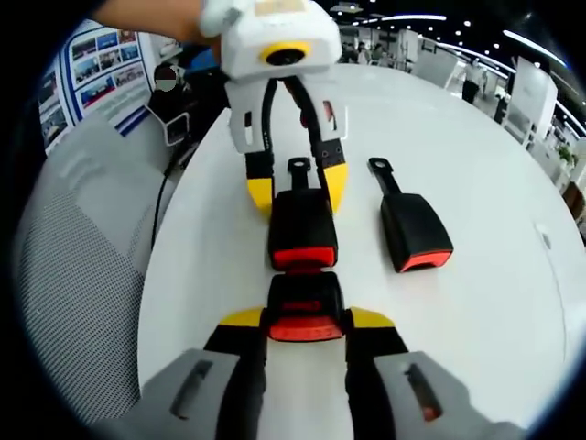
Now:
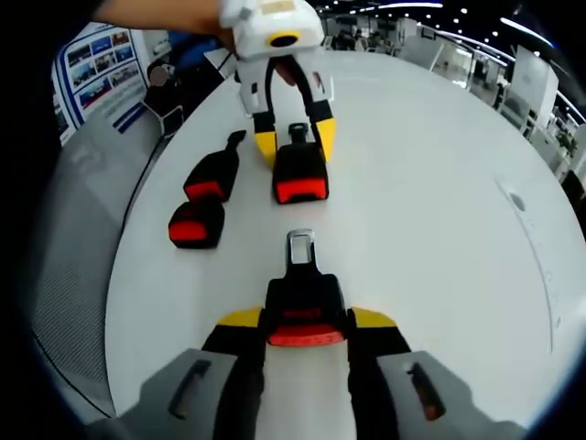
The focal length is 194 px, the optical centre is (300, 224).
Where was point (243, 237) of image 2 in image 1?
hidden
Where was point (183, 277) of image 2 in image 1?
[285, 377]
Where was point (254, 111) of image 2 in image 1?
moved
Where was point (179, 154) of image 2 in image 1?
[214, 178]
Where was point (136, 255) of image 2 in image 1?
[180, 335]
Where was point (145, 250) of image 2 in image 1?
[194, 331]
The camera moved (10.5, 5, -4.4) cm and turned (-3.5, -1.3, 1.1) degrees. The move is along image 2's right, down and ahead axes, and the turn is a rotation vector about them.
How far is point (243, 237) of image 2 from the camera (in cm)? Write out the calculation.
Same point in image 1: hidden, so can't triangulate
Depth by eye ≈ 17.1 cm
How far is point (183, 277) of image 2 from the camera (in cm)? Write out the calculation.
Same point in image 1: (285, 377)
Lens distortion: too large to triangulate
Depth by eye ≈ 15.4 cm
